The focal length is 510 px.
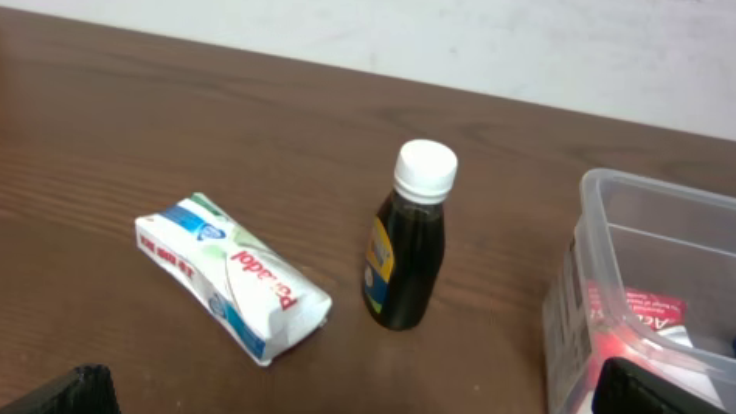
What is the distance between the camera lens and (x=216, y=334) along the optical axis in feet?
0.92

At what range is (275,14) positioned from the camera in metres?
0.58

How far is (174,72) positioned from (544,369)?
0.46 metres

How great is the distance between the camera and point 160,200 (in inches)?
14.32

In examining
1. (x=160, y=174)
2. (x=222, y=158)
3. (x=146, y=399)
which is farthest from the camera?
(x=222, y=158)

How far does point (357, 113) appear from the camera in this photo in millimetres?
512

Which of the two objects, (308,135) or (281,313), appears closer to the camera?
(281,313)

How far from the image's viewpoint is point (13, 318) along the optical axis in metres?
0.27

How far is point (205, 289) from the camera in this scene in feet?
0.91

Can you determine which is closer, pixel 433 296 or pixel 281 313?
pixel 281 313

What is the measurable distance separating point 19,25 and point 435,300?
591mm

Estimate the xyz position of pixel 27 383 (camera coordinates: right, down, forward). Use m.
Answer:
(-0.169, 0.088, 0.240)

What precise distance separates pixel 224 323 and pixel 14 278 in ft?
0.44

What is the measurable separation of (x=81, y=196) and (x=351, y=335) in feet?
0.73

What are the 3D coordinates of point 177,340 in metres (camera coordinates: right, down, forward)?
(-0.105, 0.074, 0.273)

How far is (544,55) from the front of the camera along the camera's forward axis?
1.844 feet

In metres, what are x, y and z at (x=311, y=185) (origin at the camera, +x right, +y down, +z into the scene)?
(-0.046, -0.018, 0.406)

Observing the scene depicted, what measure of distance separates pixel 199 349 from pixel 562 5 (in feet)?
1.59

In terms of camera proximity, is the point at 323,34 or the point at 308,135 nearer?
the point at 308,135

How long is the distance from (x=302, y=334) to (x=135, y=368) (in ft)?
0.29

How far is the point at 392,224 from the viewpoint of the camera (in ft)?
0.87

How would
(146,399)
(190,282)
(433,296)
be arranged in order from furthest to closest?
(433,296), (190,282), (146,399)

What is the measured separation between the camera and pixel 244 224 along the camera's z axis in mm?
357
